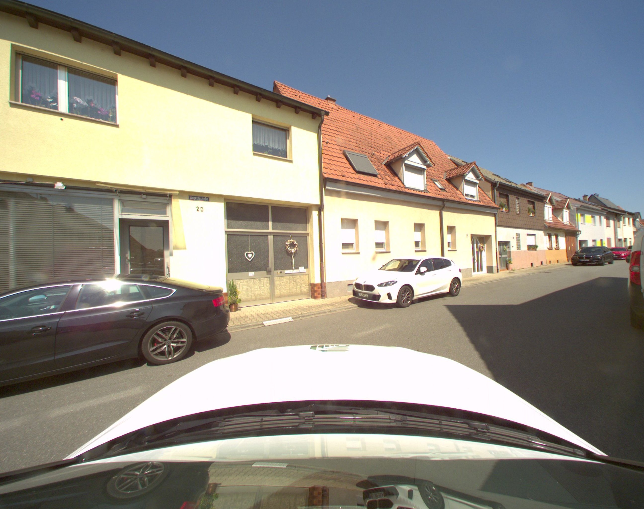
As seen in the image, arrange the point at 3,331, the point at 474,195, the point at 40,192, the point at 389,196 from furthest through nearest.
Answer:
the point at 474,195
the point at 389,196
the point at 40,192
the point at 3,331

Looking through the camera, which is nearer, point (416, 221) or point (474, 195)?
point (416, 221)

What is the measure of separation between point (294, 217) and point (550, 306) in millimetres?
7948

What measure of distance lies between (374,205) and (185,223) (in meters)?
6.93

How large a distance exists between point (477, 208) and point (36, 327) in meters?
17.2

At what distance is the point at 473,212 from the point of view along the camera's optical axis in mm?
14336

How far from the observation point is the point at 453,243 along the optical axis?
13465 mm

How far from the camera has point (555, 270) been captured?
16766 mm

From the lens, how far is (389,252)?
10.5m

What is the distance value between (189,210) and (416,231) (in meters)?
9.75

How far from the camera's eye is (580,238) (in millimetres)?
26515

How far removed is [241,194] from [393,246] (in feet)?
21.8

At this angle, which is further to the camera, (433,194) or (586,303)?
(433,194)

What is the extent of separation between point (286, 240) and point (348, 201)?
2938 mm

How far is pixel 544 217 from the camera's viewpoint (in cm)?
2112

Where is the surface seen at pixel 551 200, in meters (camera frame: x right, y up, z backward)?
(21.69, 5.01, -23.24)

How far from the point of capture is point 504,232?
16.7 metres

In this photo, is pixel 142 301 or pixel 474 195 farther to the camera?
pixel 474 195

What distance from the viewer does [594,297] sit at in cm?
693

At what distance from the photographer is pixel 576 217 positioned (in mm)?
26470

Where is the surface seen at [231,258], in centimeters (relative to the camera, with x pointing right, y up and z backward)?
(-290, -17, -731)

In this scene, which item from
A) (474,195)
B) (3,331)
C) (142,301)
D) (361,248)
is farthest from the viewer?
(474,195)

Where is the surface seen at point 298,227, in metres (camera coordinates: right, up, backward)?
(-1.10, 0.98, -9.37)
